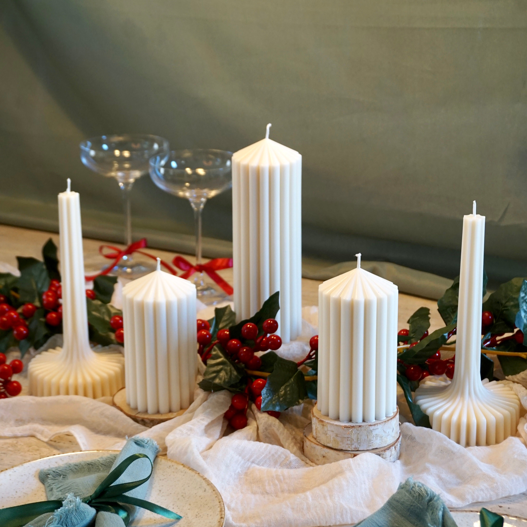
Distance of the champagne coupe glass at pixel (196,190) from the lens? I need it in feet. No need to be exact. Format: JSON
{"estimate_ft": 5}
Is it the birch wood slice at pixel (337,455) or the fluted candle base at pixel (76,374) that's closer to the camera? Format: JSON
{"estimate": "birch wood slice"}
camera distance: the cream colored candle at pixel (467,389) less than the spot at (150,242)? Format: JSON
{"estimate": true}
